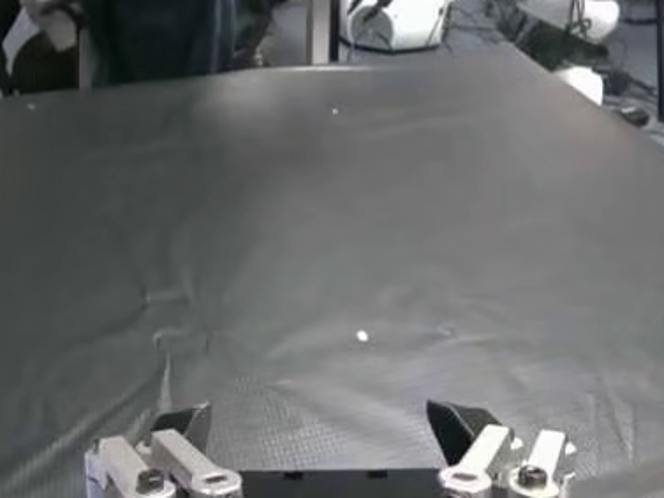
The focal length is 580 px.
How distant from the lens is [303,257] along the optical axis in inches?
14.77

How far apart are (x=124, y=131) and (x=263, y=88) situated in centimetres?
14.3

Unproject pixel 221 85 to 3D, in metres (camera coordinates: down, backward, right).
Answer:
(-0.162, -0.575, -0.111)

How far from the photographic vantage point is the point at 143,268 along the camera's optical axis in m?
0.362

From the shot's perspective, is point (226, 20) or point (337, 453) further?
point (226, 20)

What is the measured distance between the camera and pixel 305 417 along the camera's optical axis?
0.917 feet

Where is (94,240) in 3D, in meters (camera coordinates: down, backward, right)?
(-0.006, -0.383, -0.161)

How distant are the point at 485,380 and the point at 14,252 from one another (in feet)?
0.999

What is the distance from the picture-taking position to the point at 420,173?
1.501 feet

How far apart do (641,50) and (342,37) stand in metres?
1.431

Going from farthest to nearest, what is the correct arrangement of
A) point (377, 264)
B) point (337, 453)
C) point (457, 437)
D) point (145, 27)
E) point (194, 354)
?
point (145, 27) → point (377, 264) → point (194, 354) → point (337, 453) → point (457, 437)

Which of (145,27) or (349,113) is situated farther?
(145,27)

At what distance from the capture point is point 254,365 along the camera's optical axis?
0.304 m

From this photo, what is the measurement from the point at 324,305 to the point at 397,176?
0.499ft

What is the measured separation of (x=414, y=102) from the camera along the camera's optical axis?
554 millimetres

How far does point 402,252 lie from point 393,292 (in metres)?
0.040

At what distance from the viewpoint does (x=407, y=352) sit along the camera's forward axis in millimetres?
315

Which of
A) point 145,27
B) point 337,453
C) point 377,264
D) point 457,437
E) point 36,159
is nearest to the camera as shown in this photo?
point 457,437

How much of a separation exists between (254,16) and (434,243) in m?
1.403

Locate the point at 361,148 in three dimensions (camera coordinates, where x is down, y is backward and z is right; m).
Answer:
(-0.082, -0.485, 0.024)

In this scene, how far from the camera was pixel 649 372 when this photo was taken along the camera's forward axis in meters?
0.310

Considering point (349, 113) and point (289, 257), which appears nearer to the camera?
point (289, 257)

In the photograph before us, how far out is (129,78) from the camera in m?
1.033
